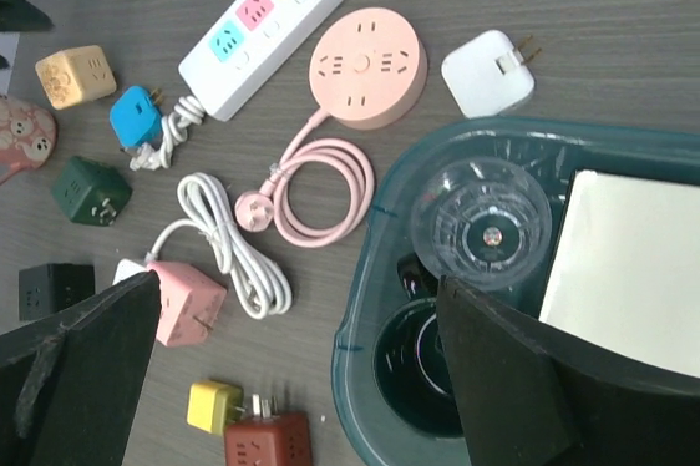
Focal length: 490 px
Before I do anything, I need to know how wide the white plug at (488,76) is.
a: 15.3 centimeters
b: 7.5 centimeters
b: 7.5 centimeters
How broad is the yellow cube adapter at (214,403)?
a: 5.1 centimeters
b: 7.8 centimeters
a: 5.1 centimeters
Distance, the white plug at (488,76) to the yellow cube adapter at (214,403)?
a: 153.9 centimeters
b: 75.2 centimeters
c: 36.7 centimeters
d: 17.9 centimeters
c: 36.7 centimeters
